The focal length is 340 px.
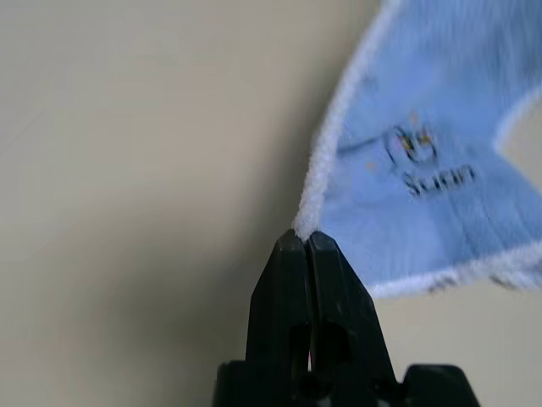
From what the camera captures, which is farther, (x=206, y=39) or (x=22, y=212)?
(x=206, y=39)

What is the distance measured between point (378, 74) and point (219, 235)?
11.8 cm

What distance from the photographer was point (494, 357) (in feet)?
0.546

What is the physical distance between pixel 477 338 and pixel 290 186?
125mm

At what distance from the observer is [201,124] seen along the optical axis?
0.209 metres

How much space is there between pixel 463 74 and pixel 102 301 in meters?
0.231

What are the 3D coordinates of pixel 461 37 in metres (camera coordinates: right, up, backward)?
(0.110, 0.097, -0.191)

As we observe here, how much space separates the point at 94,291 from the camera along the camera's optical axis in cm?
15.8

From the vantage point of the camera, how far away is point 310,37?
0.259 meters

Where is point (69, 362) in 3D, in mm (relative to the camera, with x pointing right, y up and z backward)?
(-87, -68, -144)

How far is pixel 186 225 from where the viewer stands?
17.8 cm

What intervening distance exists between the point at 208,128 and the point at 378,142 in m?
0.102

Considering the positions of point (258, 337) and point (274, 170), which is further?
point (274, 170)

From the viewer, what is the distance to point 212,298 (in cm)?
16.3

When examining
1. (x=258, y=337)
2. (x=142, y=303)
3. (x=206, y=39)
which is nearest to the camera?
(x=258, y=337)

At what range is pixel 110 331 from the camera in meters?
0.151

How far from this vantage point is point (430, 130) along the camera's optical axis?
0.599 feet
